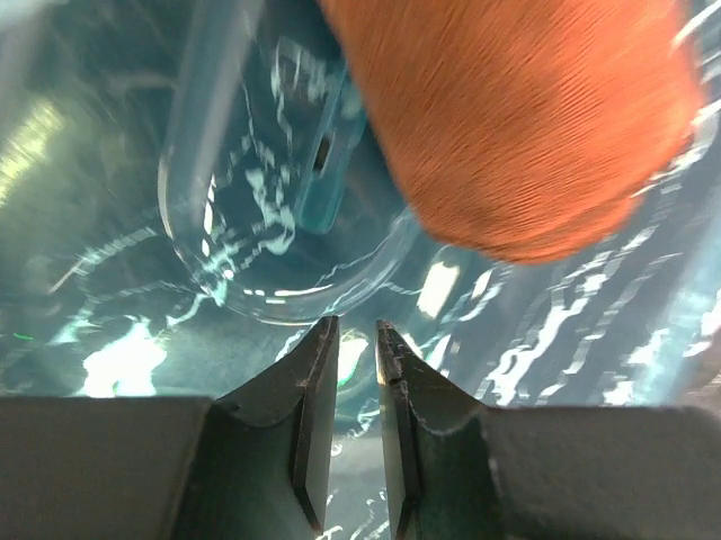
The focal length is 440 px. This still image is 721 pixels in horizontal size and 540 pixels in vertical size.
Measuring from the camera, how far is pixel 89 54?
5.03 inches

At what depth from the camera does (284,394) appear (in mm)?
82

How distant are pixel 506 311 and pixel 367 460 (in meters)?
0.104

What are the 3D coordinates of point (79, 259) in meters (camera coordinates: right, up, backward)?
(-0.093, 0.005, -0.143)

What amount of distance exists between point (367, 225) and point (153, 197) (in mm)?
80

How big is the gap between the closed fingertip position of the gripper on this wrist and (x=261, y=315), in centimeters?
4.5

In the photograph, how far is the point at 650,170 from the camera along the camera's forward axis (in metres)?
0.125

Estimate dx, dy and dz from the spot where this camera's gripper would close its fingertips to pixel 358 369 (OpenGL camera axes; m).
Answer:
(0.000, -0.024, -0.052)

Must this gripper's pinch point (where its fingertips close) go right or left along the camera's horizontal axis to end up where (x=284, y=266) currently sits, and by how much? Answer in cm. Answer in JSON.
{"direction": "left", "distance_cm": 2.8}

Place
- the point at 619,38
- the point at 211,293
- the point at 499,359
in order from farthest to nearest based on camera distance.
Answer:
1. the point at 499,359
2. the point at 211,293
3. the point at 619,38

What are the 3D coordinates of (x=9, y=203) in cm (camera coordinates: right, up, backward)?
(-10.6, 2.1, -13.1)

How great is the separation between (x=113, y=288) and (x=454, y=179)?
119 mm

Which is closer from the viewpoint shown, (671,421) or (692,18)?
(671,421)

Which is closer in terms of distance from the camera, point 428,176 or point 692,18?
point 428,176

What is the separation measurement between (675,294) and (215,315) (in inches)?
11.23

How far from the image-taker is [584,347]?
0.262 metres

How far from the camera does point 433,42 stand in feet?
0.353

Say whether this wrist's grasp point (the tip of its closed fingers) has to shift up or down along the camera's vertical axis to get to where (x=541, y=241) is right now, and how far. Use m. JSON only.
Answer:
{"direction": "up", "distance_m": 0.029}

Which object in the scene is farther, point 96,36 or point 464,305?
point 464,305

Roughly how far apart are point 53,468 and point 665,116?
14.7cm

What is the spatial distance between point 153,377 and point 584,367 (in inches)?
9.41

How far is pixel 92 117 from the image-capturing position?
0.133 m

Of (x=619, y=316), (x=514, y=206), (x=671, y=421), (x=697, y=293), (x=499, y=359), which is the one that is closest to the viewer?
(x=671, y=421)

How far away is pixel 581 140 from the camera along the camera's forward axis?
115mm

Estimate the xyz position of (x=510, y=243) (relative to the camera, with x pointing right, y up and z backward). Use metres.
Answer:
(0.046, 0.009, -0.135)

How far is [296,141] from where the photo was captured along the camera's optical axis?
0.521 feet

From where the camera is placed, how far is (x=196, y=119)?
0.472 feet
